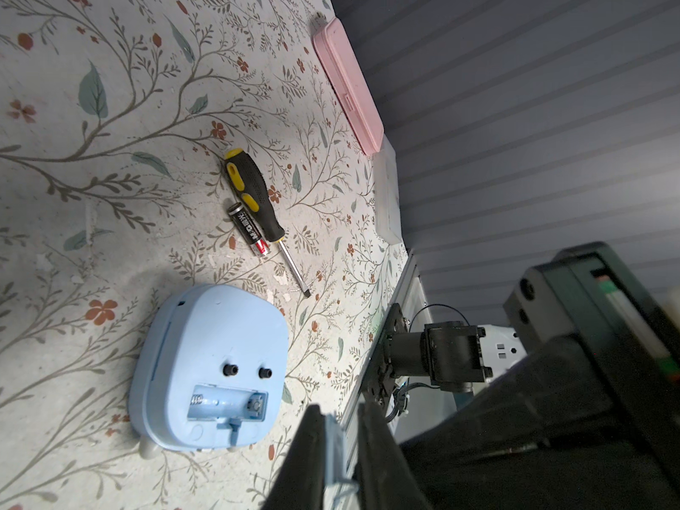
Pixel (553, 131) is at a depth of 510 mm.
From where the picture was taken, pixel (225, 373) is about 169 mm away.
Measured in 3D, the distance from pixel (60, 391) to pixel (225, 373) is 74 mm.
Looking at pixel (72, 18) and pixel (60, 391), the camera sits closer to pixel (60, 391).
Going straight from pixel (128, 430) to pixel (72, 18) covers 225 mm.
